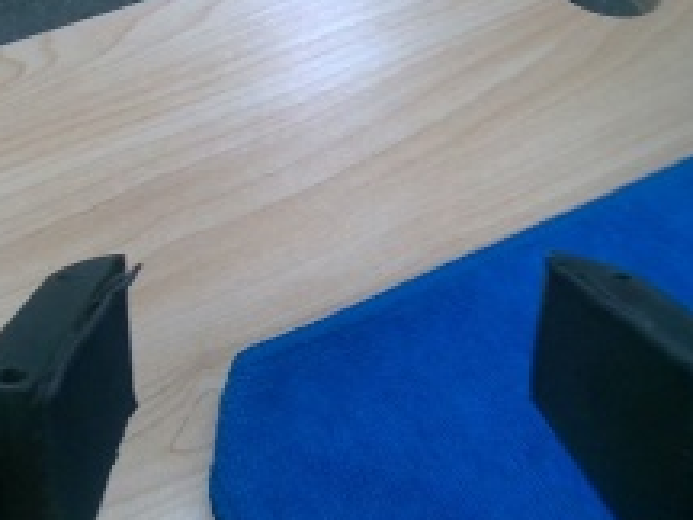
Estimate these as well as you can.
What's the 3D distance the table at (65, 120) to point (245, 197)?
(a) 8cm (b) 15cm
(a)
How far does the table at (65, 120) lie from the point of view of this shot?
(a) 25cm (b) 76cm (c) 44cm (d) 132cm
(a)
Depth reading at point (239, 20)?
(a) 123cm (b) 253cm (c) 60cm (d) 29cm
(d)
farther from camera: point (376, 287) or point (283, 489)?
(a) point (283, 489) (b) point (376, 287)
(b)
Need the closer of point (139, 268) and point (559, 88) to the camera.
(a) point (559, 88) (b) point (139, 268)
(b)
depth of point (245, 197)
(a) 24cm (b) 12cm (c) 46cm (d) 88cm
(a)
